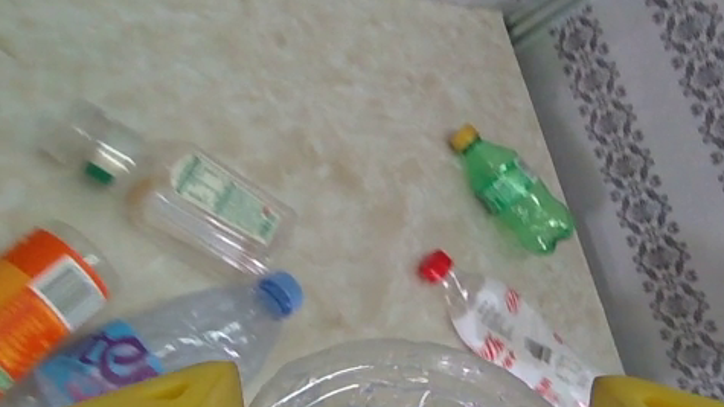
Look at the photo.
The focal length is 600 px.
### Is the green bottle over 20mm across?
Yes.

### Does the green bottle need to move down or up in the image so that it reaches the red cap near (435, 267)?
Down.

